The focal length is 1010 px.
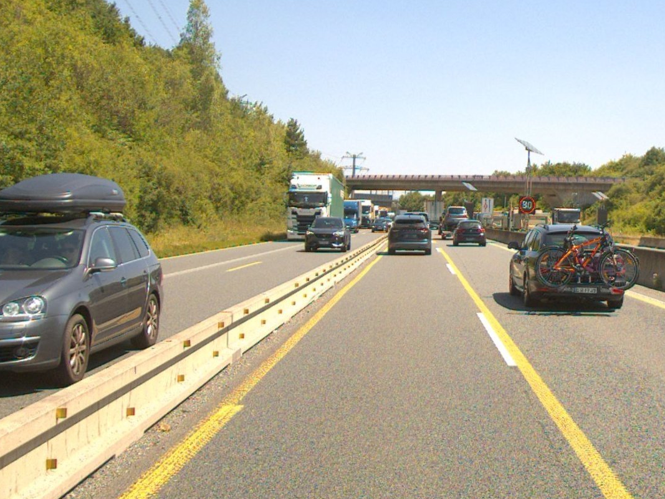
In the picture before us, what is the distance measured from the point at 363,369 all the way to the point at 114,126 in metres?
44.6

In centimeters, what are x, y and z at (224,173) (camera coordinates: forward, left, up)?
(6799, 709, 484)

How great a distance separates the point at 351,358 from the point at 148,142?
141ft

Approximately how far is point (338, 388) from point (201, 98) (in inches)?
2889

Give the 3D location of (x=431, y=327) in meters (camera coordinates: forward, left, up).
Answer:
(14.10, -1.39, -1.04)

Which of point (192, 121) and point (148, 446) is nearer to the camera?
point (148, 446)

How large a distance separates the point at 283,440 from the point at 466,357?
4.49m

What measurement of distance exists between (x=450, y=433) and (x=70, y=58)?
42.2m

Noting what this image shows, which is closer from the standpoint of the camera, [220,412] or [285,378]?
[220,412]

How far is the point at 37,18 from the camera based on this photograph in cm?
5689

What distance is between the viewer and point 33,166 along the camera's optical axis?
3375cm

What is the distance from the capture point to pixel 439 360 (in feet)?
35.5

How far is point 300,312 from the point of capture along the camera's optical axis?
15.9 m

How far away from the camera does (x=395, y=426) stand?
7430mm

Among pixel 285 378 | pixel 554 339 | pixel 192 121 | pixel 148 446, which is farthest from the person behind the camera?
pixel 192 121

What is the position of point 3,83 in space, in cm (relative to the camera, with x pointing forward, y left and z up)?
(3099, 969, 471)

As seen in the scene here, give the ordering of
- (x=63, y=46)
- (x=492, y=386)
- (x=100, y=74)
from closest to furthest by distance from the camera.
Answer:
1. (x=492, y=386)
2. (x=63, y=46)
3. (x=100, y=74)

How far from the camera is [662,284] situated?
75.8 feet

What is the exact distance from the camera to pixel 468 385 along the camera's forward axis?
9.21m

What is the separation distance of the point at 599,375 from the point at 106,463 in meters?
5.33

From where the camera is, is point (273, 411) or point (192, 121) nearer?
point (273, 411)

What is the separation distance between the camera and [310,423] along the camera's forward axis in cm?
760

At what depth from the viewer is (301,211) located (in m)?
63.6
